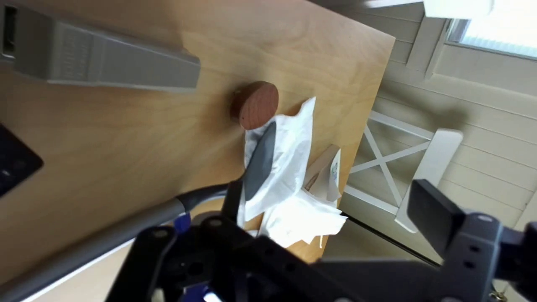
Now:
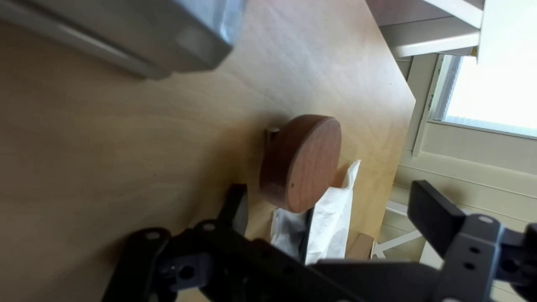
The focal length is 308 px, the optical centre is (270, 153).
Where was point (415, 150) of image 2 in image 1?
[428, 72]
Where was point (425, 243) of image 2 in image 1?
[425, 156]
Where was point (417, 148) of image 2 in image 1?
[430, 70]
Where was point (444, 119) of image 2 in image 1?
[461, 40]
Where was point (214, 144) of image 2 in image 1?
[206, 102]
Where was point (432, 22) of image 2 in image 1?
out of view
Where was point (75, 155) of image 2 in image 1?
[157, 113]
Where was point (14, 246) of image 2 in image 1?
[144, 139]
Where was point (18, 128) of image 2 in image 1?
[143, 107]
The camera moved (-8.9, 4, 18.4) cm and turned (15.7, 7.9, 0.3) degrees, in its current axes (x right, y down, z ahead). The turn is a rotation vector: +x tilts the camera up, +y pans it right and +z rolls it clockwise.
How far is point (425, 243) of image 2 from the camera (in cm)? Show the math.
Match in image 1: (425, 156)
Lens distortion: small
Corrected for the turn = (425, 156) rotated by (-15.7, -7.9, -0.3) degrees = (380, 240)
Shift in x = 380 - 425 = -45 px
Pixels from centre = 380 - 270 = 110 px
Depth = (focal length × move right - pixels from centre × move ahead) / shift = (308 × (-8.9) - 110 × 18.4) / (-45) = (-2741.2 - 2024) / (-45) = -4765.2 / (-45) = 105.9 cm
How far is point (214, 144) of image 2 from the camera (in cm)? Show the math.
Match in image 1: (206, 102)
Lens distortion: small
Corrected for the turn = (206, 102) rotated by (-15.7, -7.9, -0.3) degrees = (160, 187)
Shift in x = 160 - 214 = -54 px
Pixels from centre = 160 - 270 = -110 px
Depth = (focal length × move right - pixels from centre × move ahead) / shift = (308 × (-8.9) - (-110) × 18.4) / (-54) = (-2741.2 - (-2024)) / (-54) = -717.2 / (-54) = 13.3 cm
